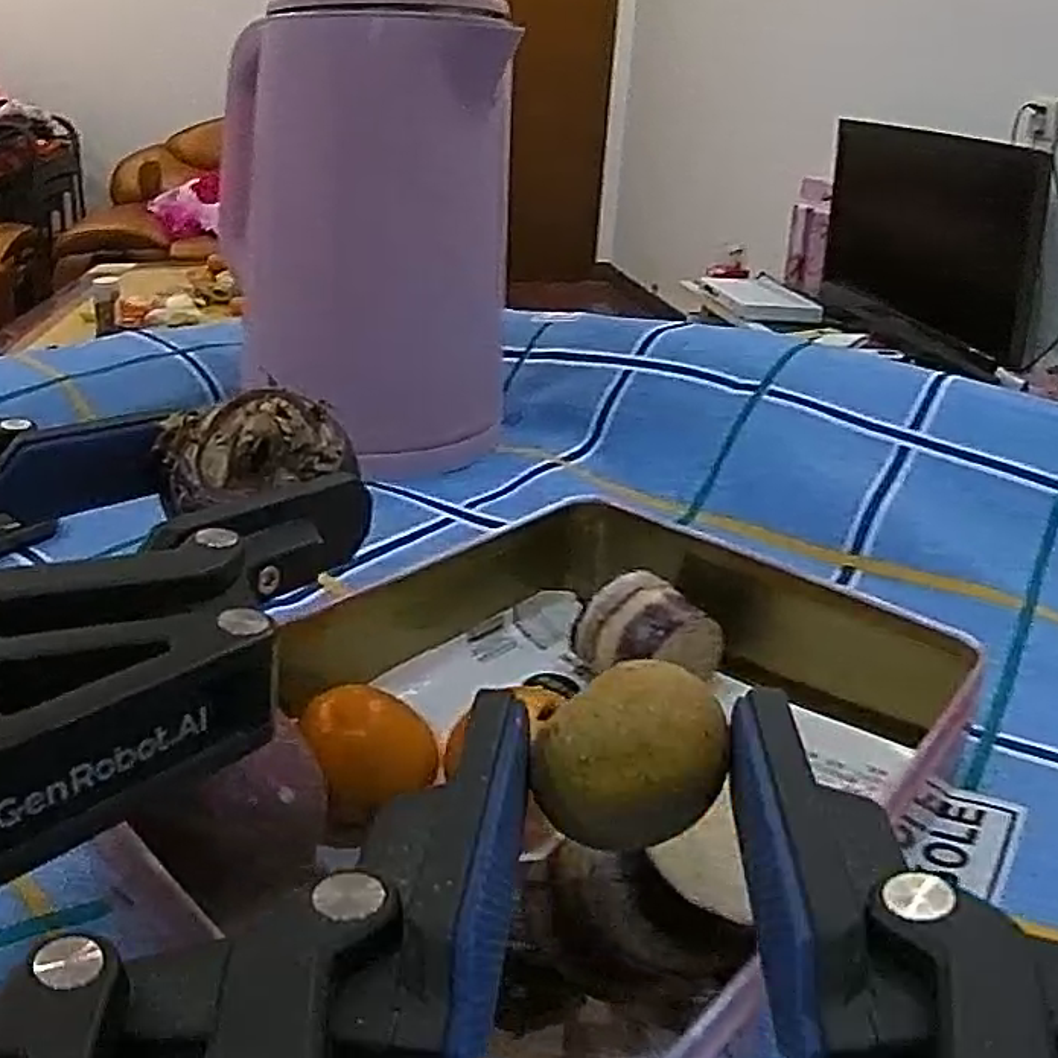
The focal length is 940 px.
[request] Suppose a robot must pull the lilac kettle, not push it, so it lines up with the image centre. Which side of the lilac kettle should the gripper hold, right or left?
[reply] right
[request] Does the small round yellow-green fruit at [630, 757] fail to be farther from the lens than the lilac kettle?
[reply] yes
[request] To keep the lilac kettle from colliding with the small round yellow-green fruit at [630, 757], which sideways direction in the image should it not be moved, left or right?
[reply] right
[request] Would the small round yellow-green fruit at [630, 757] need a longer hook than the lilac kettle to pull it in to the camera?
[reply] no
